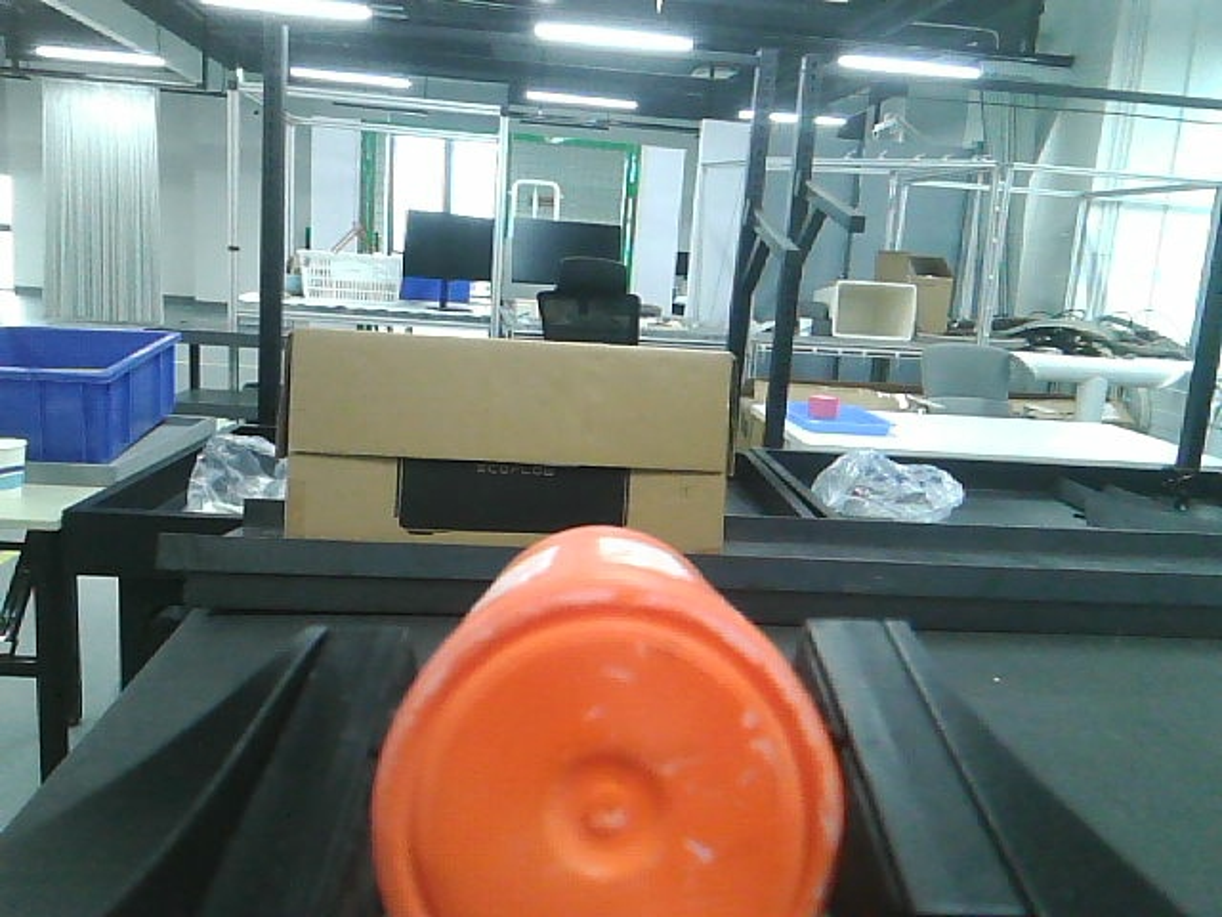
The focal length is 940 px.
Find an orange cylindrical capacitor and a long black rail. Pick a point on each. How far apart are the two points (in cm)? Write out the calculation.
Orange cylindrical capacitor: at (608, 755), depth ≈ 8.1 cm
Long black rail: at (955, 570), depth ≈ 101.9 cm
Difference in the image plane ≈ 41.1 cm
Depth difference = 101.9 - 8.1 = 93.8 cm
Straight-line distance = sqrt(difference in the image plane^2 + depth difference^2) = sqrt(41.1^2 + 93.8^2) = 102.4 cm
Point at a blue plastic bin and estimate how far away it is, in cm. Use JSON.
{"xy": [77, 392], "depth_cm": 145.7}
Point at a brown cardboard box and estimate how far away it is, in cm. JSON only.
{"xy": [506, 430], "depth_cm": 97.5}
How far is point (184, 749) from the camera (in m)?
0.081
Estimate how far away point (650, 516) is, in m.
1.006
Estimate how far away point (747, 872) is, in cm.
7.9
